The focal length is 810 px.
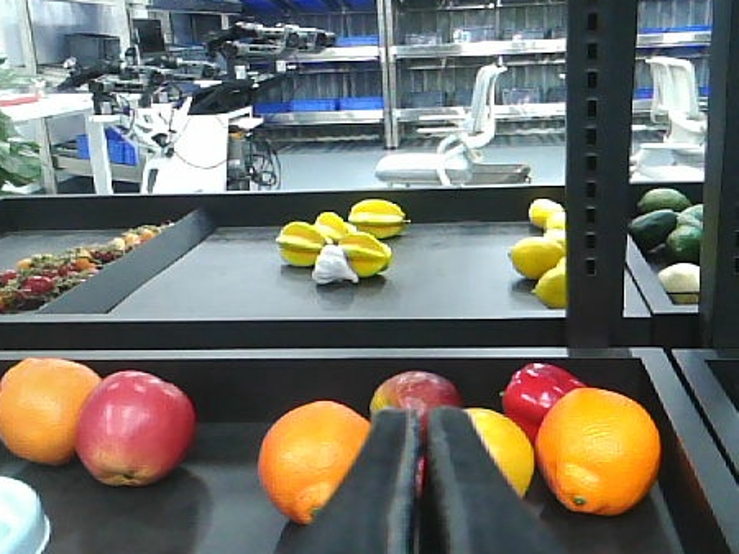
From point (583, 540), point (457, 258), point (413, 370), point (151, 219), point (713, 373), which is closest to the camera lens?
point (583, 540)

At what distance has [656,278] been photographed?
0.918 meters

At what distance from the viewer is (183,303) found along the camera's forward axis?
116.3 cm

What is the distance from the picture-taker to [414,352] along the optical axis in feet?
2.534

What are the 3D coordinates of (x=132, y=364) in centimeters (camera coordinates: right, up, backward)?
(-22.6, -8.3, -80.8)

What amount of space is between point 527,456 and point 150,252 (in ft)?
2.871

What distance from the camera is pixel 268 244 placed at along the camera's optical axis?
1452mm

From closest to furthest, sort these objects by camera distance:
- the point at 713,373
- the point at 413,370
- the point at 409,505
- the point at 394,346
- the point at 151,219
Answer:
the point at 409,505
the point at 713,373
the point at 413,370
the point at 394,346
the point at 151,219

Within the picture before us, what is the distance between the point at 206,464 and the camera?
742 mm

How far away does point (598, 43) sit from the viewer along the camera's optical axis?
2.254 feet

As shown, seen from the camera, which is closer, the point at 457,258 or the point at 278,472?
the point at 278,472

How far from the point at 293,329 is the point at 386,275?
0.368m

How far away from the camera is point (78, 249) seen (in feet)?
4.530

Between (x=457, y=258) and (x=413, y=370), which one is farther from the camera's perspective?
(x=457, y=258)

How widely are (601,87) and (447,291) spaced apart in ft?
1.605

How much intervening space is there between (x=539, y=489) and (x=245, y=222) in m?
1.036

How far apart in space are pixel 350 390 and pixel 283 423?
16.1cm

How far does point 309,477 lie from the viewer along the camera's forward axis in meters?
0.596

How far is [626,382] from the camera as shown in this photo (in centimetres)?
73.3

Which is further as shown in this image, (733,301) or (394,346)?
(394,346)

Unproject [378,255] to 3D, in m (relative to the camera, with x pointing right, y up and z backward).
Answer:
(0.015, 0.032, -1.193)

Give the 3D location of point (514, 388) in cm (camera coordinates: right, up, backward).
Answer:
(12.7, -9.7, -70.7)

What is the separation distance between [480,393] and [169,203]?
0.992 meters
